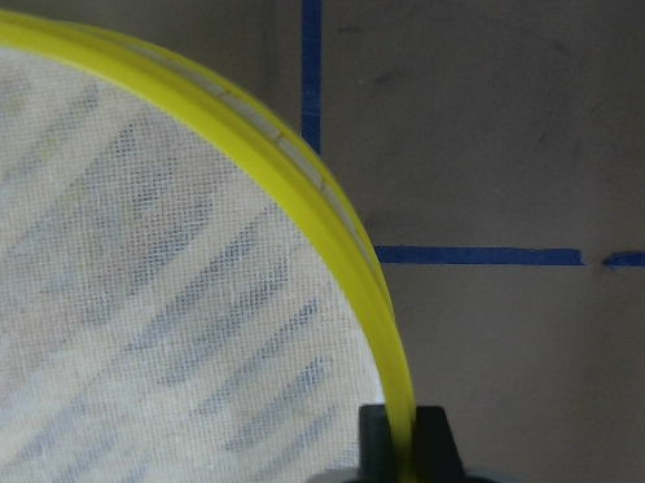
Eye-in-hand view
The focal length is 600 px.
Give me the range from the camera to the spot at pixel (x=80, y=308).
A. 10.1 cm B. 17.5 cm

B.

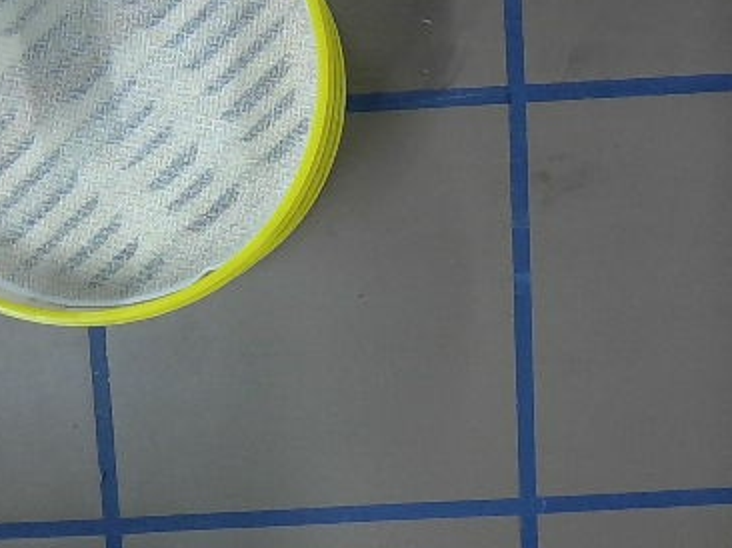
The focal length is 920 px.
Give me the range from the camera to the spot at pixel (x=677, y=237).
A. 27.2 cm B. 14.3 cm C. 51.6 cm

C.

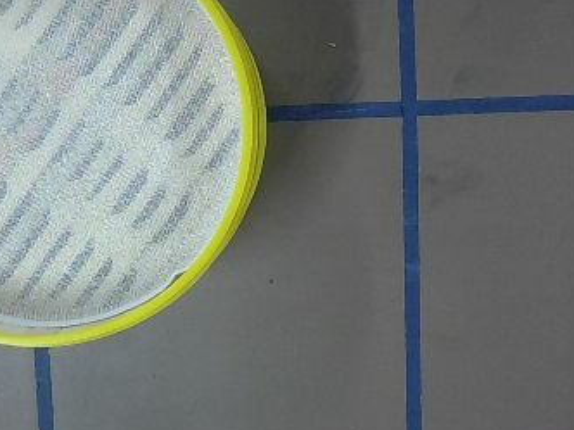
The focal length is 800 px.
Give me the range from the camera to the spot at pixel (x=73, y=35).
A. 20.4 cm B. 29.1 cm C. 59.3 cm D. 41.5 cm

D.

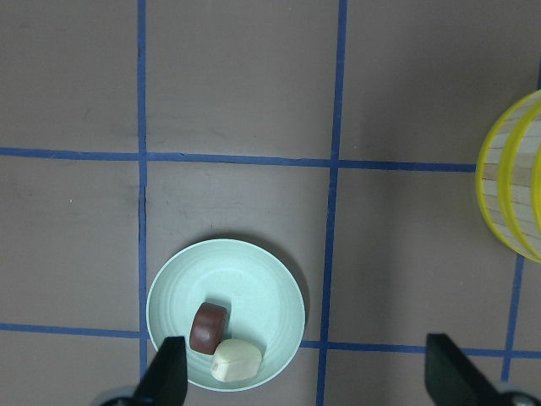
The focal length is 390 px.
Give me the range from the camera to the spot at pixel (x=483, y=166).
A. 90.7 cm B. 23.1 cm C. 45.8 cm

C.

